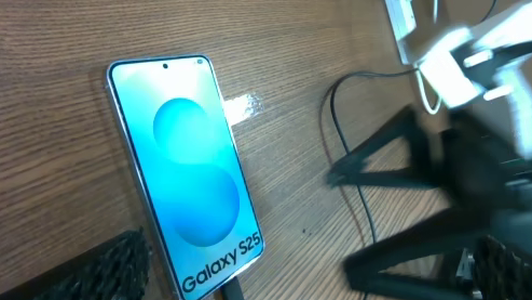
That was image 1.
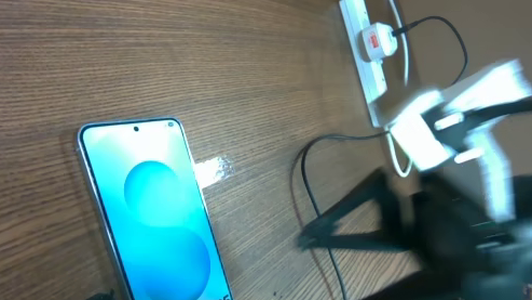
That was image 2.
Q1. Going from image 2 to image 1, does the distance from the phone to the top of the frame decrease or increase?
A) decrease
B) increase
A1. A

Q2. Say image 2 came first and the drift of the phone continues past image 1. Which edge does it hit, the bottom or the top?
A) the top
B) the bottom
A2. A

